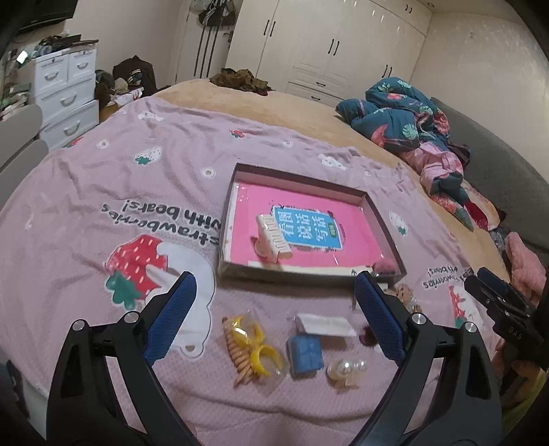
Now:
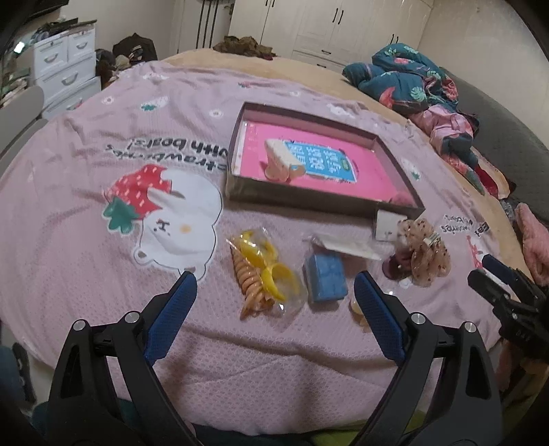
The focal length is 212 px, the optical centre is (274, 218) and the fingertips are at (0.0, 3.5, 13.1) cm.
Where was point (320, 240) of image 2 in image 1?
[302, 324]
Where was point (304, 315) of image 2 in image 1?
[286, 382]
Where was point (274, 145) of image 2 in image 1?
[265, 223]
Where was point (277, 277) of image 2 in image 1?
[264, 354]
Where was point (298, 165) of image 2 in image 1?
[286, 247]
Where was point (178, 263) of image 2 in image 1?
[179, 341]
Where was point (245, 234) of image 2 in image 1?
[236, 321]
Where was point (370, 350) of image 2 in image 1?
[340, 410]
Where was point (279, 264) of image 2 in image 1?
[265, 346]
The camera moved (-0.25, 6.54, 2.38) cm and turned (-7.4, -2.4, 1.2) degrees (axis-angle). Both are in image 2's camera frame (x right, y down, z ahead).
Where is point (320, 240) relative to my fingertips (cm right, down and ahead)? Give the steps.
Match in image 1: (302, 324)
Lens distortion: too large to triangulate
Depth by eye ≈ 19.8 cm
Right of the camera = (x - centre x) × depth / focal length = (320 - 274) × 19.8 / 212 = 4.3 cm
Down from the camera = (y - centre y) × depth / focal length = (240 - 218) × 19.8 / 212 = 2.1 cm
Offset = (right, down, depth) - fingertips = (4.3, 2.1, 19.8) - (0.0, 3.5, 13.1) = (4.3, -1.4, 6.7) cm
Between the fingers? no
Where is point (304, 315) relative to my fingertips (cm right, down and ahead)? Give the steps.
Match in image 1: (286, 382)
Lens distortion: too large to triangulate
Depth by eye ≈ 17.1 cm
Right of the camera ≈ 2.6 cm
Down from the camera ≈ 8.5 cm
Offset = (right, down, depth) - fingertips = (2.6, 8.5, 17.1) - (0.0, 3.5, 13.1) = (2.6, 5.0, 4.0) cm
Between the fingers? no
